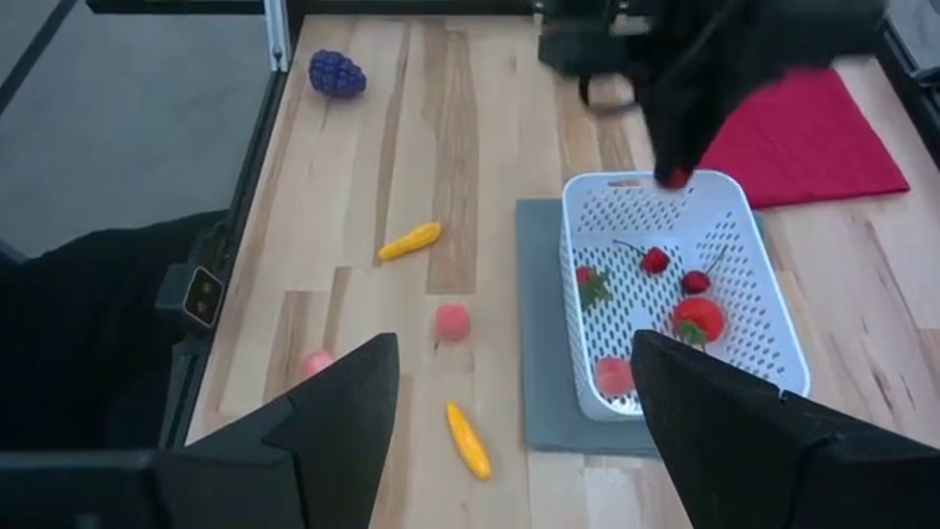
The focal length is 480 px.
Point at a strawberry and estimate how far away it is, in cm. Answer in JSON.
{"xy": [696, 315], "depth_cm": 39.0}
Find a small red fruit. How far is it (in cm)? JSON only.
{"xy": [614, 372], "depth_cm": 37.4}
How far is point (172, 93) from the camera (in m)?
1.704
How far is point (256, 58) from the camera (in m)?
1.778
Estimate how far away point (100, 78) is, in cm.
174.2
